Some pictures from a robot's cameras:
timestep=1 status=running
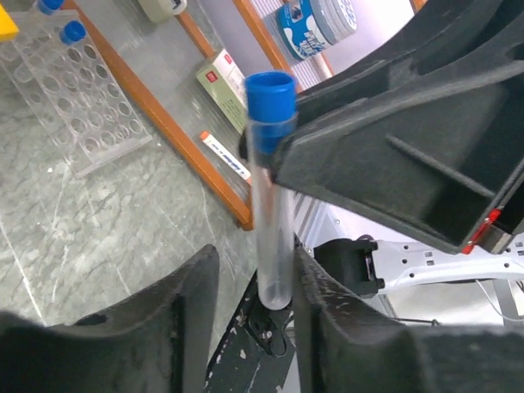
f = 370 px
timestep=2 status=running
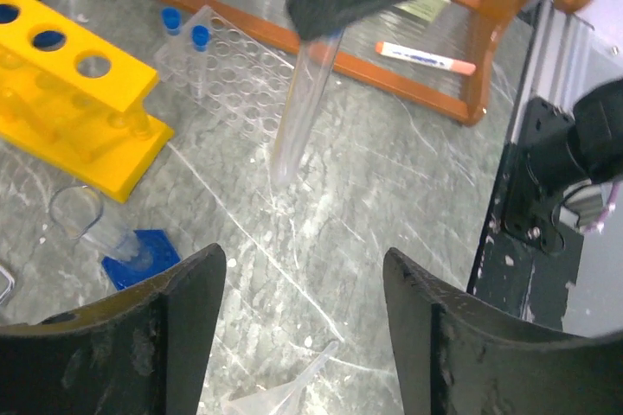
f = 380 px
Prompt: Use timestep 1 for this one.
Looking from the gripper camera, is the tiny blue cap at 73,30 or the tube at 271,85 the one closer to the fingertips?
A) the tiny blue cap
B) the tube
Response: B) the tube

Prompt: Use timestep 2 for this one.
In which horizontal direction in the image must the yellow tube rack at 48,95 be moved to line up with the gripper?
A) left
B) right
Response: B) right

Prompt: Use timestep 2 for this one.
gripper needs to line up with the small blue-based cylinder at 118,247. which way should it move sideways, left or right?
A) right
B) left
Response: B) left

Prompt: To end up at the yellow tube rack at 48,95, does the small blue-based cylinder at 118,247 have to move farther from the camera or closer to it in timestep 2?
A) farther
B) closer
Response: A) farther

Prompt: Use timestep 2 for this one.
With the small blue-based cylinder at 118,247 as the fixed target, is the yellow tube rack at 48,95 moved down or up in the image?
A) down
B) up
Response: A) down

